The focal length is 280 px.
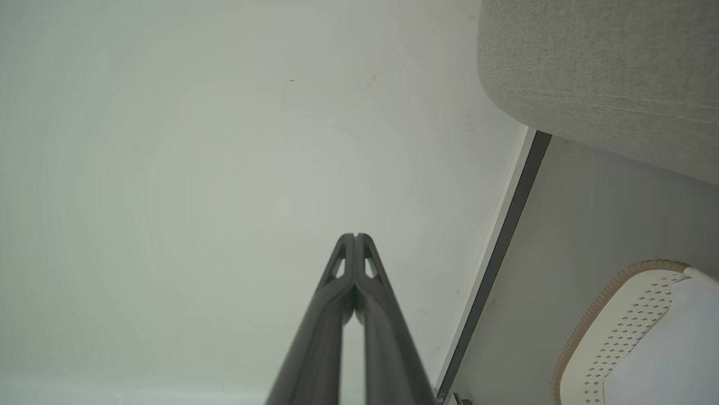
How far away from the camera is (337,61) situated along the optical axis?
21.16 inches

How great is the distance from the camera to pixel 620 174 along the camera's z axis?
46.9 cm

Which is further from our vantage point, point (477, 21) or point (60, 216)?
point (60, 216)

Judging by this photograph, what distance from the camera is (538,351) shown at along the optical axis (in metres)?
0.639

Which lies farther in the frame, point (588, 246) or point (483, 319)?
point (483, 319)

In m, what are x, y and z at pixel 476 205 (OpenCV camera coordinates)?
(0.303, -0.049, 0.711)

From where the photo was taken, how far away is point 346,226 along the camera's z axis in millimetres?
709

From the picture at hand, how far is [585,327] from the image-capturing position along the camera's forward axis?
14.86 inches

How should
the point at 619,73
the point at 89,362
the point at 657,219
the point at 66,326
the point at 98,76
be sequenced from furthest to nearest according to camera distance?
the point at 89,362 > the point at 66,326 > the point at 98,76 > the point at 657,219 > the point at 619,73

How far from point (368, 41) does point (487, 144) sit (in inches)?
13.71

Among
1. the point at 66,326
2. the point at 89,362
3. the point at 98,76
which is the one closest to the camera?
the point at 98,76

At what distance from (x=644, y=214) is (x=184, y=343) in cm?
118.6

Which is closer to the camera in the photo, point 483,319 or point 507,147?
point 507,147

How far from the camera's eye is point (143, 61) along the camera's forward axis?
50.9 centimetres

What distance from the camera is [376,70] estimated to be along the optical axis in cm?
55.1

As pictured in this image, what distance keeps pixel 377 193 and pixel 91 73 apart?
2.095 ft

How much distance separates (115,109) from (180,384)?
3.017 ft

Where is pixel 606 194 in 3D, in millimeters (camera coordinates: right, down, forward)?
(464, -55, 496)

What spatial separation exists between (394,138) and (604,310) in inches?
18.81

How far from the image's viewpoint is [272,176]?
635mm

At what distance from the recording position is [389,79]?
56.0 centimetres

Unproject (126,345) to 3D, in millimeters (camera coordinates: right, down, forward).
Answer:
(-750, 391, 847)

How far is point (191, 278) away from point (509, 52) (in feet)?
2.773
